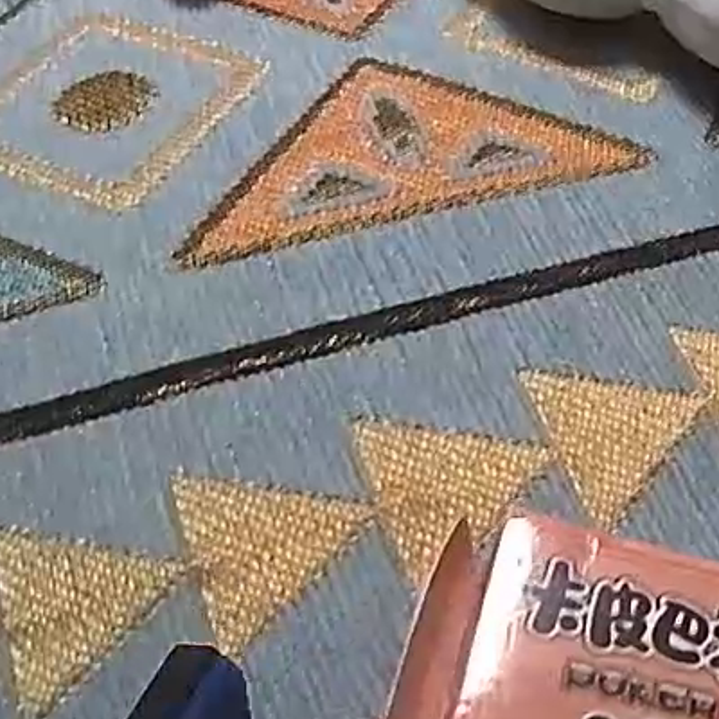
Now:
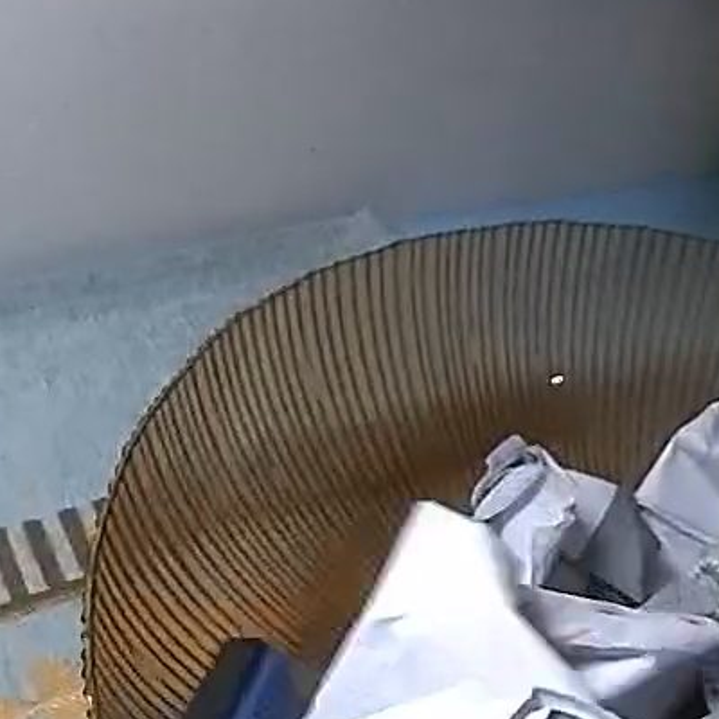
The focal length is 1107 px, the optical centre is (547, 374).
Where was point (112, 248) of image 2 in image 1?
out of view
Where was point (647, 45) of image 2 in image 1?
out of view
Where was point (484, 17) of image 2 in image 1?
out of view
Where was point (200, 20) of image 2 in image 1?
out of view
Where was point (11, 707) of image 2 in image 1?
out of view
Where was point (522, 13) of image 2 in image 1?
out of view
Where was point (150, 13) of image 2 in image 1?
out of view
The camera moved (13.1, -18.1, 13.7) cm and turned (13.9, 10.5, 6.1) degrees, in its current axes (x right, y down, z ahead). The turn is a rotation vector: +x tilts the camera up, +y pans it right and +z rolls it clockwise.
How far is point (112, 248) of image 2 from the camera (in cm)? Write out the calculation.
In image 1: out of view, so can't triangulate
Depth ~ 35.4 cm
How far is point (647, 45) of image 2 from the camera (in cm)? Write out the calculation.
In image 1: out of view, so can't triangulate
Depth ~ 45.5 cm
